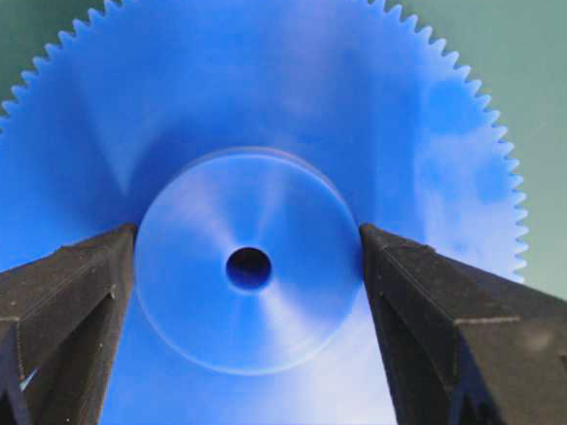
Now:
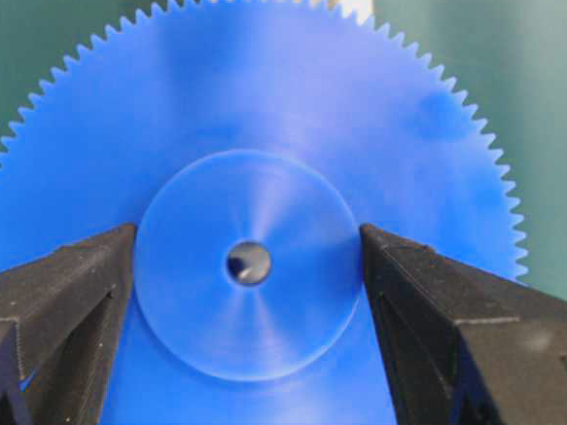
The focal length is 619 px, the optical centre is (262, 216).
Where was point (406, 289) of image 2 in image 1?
on the gripper
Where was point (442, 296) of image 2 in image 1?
on the gripper
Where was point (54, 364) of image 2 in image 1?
on the gripper
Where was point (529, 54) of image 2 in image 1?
out of view
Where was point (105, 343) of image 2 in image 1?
on the gripper
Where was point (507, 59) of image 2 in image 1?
out of view
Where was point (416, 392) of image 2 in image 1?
on the gripper
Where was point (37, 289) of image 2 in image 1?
on the gripper
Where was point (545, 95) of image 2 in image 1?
out of view
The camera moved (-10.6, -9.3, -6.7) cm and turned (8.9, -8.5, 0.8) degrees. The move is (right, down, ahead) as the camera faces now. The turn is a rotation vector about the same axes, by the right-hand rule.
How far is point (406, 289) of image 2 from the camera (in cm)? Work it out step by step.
Match in image 1: it moves with the camera, so can't triangulate
Depth ≈ 12.3 cm
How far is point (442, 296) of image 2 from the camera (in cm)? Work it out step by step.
Match in image 1: it moves with the camera, so can't triangulate
Depth ≈ 10.8 cm
